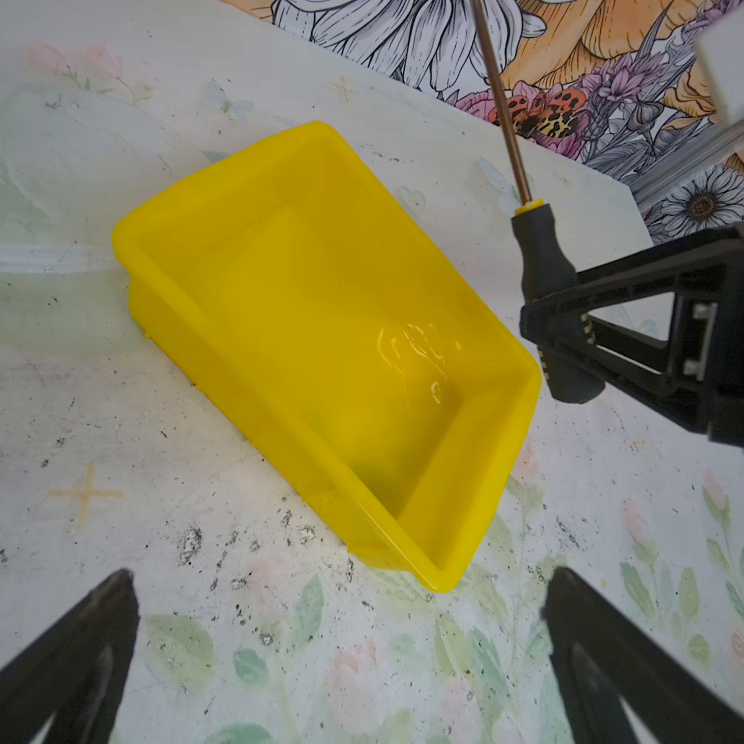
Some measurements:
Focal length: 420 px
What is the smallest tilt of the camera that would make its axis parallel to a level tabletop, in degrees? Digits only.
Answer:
52
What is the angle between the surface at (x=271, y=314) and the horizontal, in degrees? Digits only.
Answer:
1
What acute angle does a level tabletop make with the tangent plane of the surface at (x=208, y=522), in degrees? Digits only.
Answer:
0
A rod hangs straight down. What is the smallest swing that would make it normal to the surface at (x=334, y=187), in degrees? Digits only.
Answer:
87
